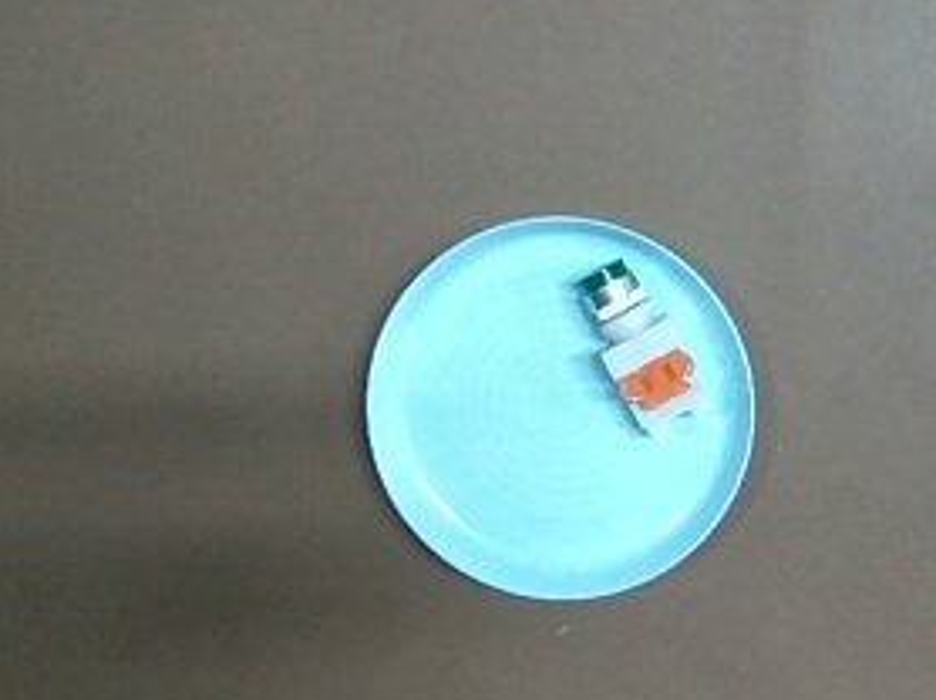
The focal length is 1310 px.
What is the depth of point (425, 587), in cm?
64.3
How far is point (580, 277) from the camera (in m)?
0.62
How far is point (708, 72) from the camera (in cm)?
60.5
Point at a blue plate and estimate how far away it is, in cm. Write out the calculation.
Position in the image: (493, 479)
Edge pixels: (365, 408), (755, 408)
Apparent size = 755 - 365 = 390 px
Physical size ≈ 18.6 cm
Distance from the camera = focal length × physical size / apparent size = 1310 × 18.6 / 390 = 62.5 cm
